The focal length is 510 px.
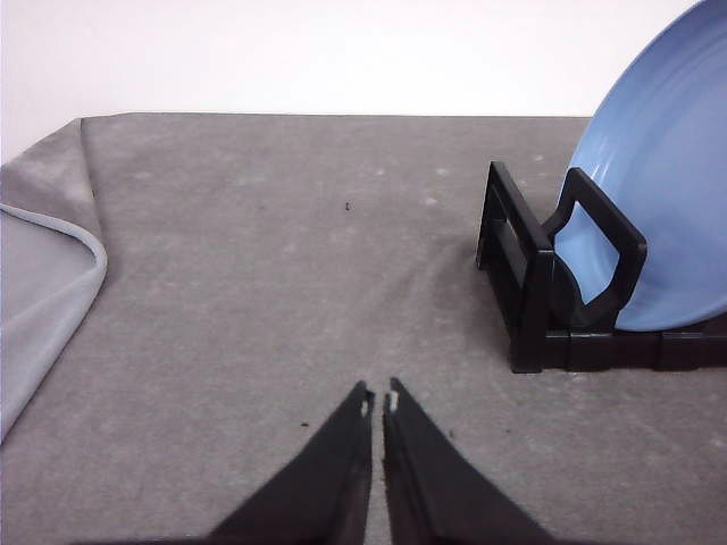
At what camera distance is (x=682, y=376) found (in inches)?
11.37

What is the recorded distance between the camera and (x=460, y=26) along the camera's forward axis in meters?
0.644

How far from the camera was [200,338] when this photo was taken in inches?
12.33

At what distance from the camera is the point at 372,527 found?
216 mm

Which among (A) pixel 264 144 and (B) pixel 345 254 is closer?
(B) pixel 345 254

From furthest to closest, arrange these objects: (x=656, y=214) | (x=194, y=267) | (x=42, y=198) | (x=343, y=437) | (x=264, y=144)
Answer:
(x=264, y=144) → (x=42, y=198) → (x=194, y=267) → (x=656, y=214) → (x=343, y=437)

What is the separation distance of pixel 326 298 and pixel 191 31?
479mm

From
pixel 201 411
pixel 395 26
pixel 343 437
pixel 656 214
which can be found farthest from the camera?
pixel 395 26

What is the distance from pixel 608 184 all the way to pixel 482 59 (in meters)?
0.366

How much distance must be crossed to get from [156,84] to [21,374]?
1.673 ft

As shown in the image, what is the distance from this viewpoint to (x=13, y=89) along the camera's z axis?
682 millimetres

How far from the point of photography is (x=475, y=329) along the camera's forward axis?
0.322m

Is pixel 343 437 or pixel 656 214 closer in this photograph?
pixel 343 437

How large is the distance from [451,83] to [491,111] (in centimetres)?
6.7

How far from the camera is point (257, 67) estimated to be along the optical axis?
66.9 centimetres

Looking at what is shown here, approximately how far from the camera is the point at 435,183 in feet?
1.677

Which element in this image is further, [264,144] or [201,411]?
[264,144]

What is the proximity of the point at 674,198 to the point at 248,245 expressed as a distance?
298 mm

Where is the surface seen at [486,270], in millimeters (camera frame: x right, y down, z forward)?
(80, -1, 379)

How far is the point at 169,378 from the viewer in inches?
11.25

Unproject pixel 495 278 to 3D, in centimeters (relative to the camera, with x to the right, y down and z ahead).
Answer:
(8.0, 0.5, 34.9)

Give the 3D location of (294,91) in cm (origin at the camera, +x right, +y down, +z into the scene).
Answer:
(-11.0, -23.9, 68.5)

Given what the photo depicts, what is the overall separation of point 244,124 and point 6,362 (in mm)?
447
